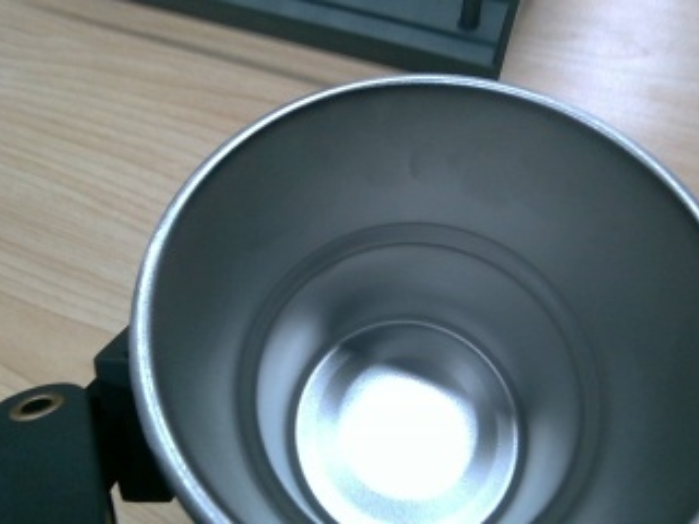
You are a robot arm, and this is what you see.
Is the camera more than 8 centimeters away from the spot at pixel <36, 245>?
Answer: Yes
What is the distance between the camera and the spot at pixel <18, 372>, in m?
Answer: 0.155 meters or so.
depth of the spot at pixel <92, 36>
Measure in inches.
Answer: I'd say 9.7 inches.
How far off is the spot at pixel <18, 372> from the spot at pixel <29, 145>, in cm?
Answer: approx 10.4 centimeters
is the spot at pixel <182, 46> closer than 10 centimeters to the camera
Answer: No
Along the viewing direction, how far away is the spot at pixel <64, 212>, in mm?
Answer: 187 millimeters from the camera.
